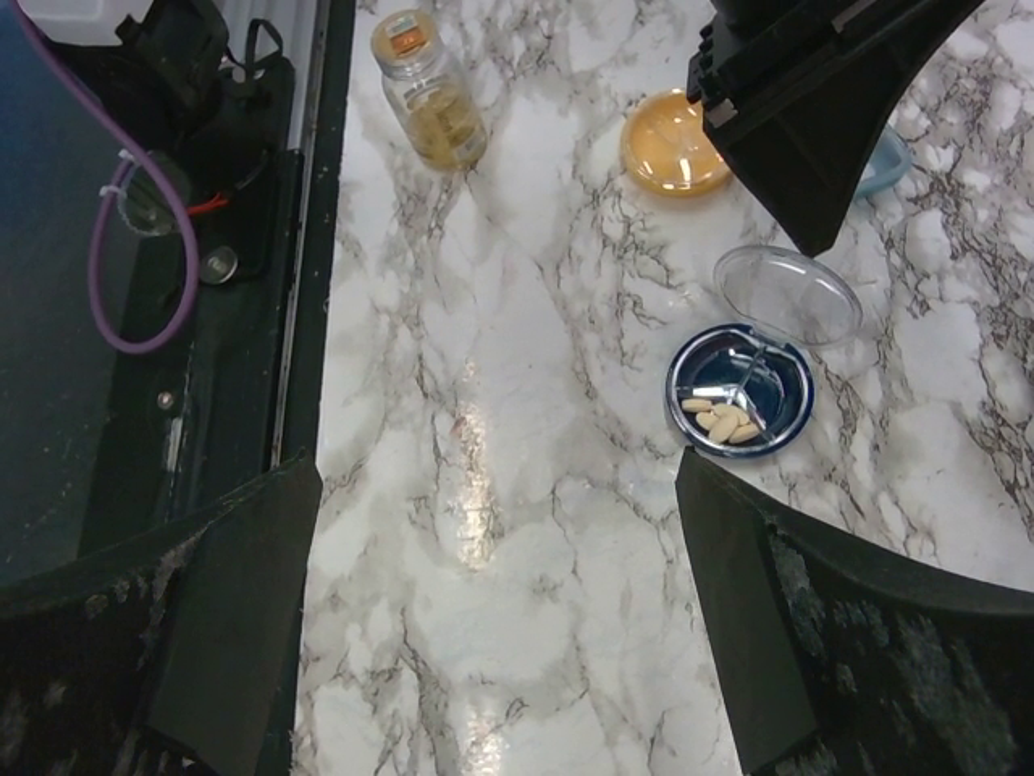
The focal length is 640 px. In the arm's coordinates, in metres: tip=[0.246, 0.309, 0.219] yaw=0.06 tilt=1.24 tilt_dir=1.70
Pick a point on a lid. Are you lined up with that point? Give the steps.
Lid: at (669, 157)
Where the gripper would land if lowered vertically: (580, 562)
Offset right in the picture ~ 0.067 m
Offset up in the picture ~ 0.239 m
Picture right, in the arm's axes = (cos(yaw), sin(yaw)) = (cos(0.06), sin(0.06)) = (0.998, 0.060)
Picture up, in the arm's axes = (-sin(yaw), cos(yaw)) = (-0.060, 0.998)
Move = offset right * picture right + offset up * picture up = 0.067 * (0.998, 0.060) + 0.239 * (-0.060, 0.998) = (0.053, 0.243) m
Target = tip + move = (0.246, 0.309) + (0.053, 0.243) = (0.299, 0.552) m
Length of the move = sqrt(0.053**2 + 0.243**2) = 0.249 m
Lined up (within 0.02 m)? 0.249 >= 0.02, so no
